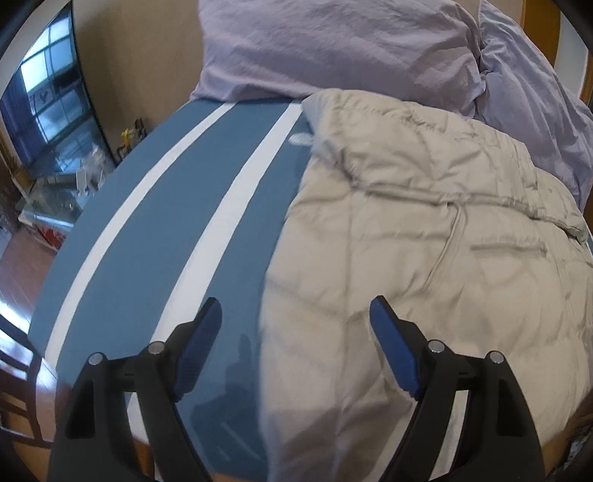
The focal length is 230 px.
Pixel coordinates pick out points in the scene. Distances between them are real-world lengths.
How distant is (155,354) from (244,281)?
112 mm

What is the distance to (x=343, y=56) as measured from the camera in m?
0.32

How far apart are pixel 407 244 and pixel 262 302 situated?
4.37 inches

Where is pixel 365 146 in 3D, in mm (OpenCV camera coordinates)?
(66, -90, 203)

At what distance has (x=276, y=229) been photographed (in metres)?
0.21

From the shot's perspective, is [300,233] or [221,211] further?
[221,211]

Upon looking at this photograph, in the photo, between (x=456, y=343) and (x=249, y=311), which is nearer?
(x=456, y=343)

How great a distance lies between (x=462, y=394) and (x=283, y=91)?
484 mm

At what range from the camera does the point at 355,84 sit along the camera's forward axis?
0.36 metres

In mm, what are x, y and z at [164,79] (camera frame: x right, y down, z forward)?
(-442, -537, 545)

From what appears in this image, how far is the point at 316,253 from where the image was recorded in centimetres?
16.2

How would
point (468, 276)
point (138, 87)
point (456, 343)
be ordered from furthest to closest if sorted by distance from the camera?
point (138, 87)
point (468, 276)
point (456, 343)

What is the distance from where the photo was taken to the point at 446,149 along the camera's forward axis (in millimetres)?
211

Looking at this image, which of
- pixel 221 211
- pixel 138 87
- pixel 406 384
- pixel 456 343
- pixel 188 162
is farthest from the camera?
pixel 138 87

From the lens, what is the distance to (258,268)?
183 mm

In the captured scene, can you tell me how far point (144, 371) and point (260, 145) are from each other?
29.0 centimetres

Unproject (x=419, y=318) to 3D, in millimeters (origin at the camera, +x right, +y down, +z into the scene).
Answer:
(75, 47, 123)

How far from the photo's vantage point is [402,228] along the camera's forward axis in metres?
0.17

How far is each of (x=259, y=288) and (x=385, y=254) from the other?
96 millimetres

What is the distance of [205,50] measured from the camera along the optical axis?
344 mm

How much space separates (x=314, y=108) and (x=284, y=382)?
289mm

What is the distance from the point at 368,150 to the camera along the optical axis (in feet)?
0.66

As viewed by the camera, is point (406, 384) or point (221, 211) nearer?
point (406, 384)
